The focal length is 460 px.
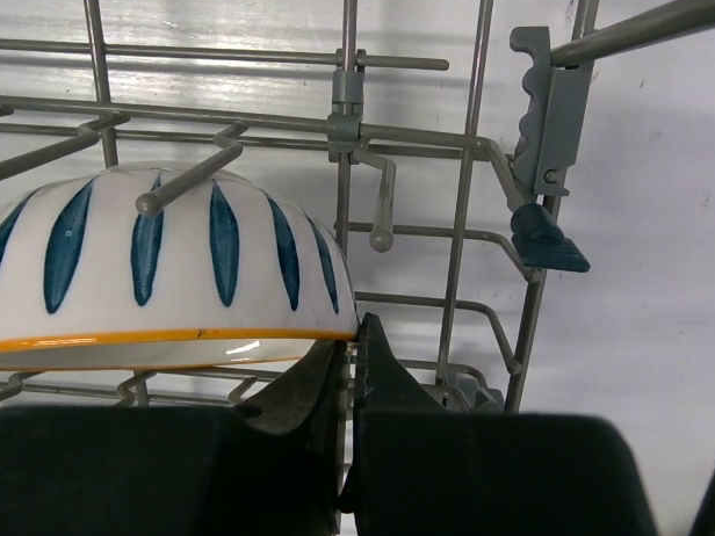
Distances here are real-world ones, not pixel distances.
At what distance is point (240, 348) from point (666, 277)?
0.188 metres

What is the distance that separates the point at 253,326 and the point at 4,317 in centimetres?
4.8

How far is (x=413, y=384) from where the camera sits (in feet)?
0.290

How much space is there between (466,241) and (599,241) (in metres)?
0.060

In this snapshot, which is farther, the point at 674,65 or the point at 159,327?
the point at 674,65

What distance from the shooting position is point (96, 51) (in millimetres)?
174

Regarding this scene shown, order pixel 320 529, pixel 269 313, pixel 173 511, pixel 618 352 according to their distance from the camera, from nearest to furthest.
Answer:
pixel 173 511
pixel 320 529
pixel 269 313
pixel 618 352

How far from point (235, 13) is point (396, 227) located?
107 mm

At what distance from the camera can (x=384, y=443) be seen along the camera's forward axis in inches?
1.26

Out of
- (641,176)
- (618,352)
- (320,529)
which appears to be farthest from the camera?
(618,352)

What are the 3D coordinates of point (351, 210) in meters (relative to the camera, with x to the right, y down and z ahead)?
(-0.003, -0.025, 0.203)

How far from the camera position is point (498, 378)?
0.225m

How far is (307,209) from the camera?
0.204 meters

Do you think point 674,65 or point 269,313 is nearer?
point 269,313

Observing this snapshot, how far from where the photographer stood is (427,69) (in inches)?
6.65

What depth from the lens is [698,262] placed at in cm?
19.8

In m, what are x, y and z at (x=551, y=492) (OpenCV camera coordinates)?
(0.013, 0.015, 0.029)

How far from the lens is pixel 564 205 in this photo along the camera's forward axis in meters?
0.195

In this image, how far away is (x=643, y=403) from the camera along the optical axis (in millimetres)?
220

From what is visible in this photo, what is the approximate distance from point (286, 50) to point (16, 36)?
0.362 ft

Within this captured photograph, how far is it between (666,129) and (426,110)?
3.89 inches

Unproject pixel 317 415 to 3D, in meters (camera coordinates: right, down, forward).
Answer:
(-0.006, 0.024, 0.073)

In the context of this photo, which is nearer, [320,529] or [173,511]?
[173,511]
